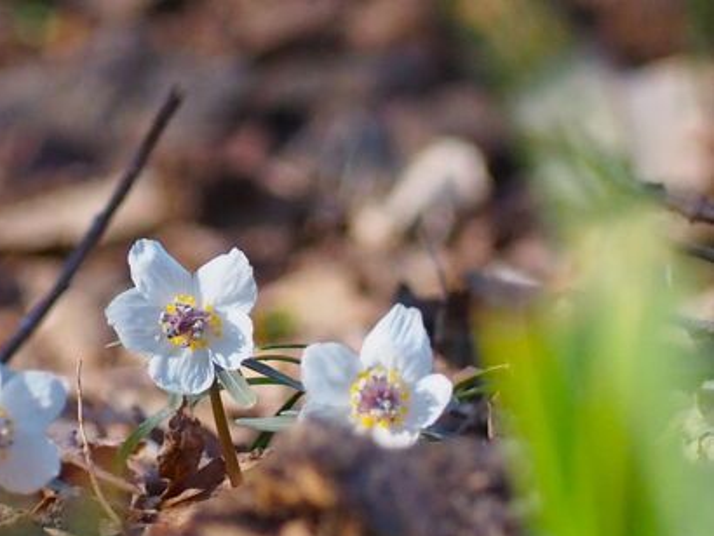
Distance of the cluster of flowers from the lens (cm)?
Close to 34.1 cm.
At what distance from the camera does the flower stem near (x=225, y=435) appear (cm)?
Looks like 34.8 cm.
